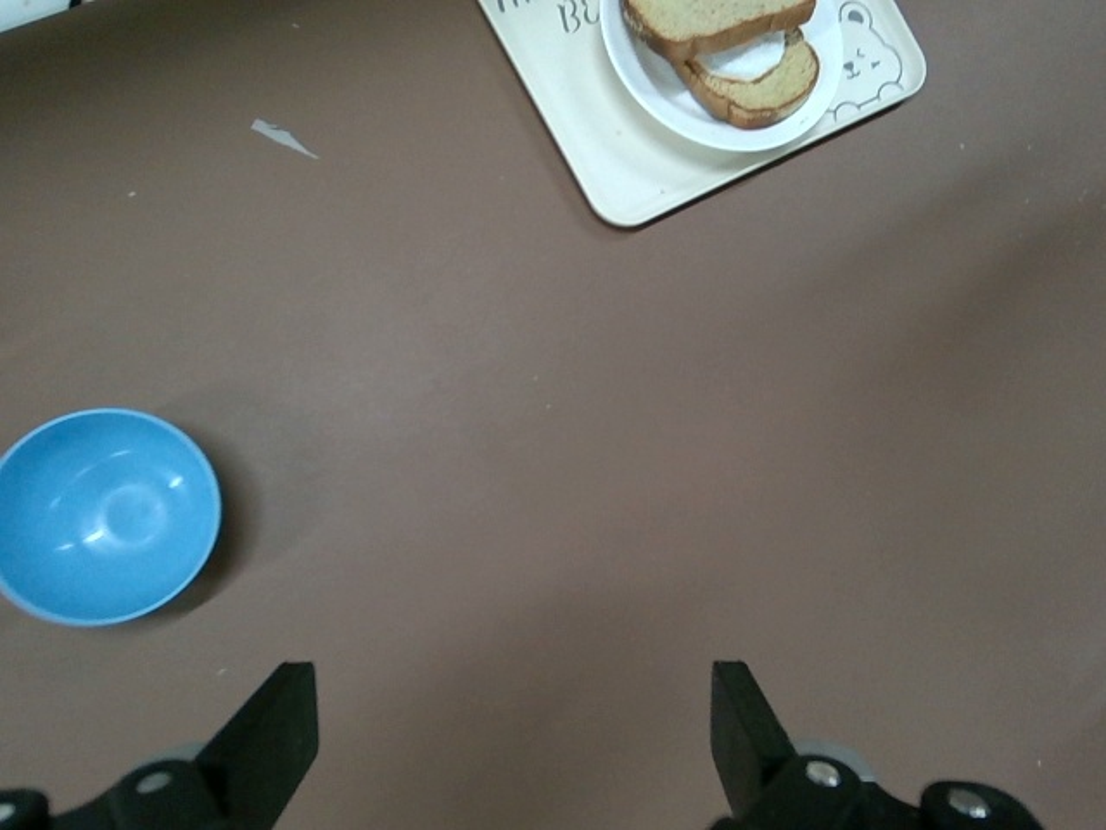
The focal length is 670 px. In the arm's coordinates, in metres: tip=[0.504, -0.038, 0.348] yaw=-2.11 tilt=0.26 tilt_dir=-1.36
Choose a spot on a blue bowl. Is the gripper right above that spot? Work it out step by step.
Blue bowl: at (109, 493)
Going straight down, the gripper lands at: (460, 546)
Offset right in the image ~ -0.238 m
Offset up in the image ~ 0.045 m
Image right, in the arm's axes = (cos(yaw), sin(yaw)) = (cos(-2.11), sin(-2.11)) = (-0.513, -0.858)
Image up, in the arm's axes = (-sin(yaw), cos(yaw)) = (0.858, -0.513)
Move = offset right * image right + offset up * image up = -0.238 * (-0.513, -0.858) + 0.045 * (0.858, -0.513) = (0.161, 0.181) m
New position = tip + move = (0.504, -0.038) + (0.161, 0.181) = (0.665, 0.143) m
Distance to move = sqrt(0.161**2 + 0.181**2) = 0.242 m
Lined up (within 0.02 m)? 0.242 >= 0.02, so no
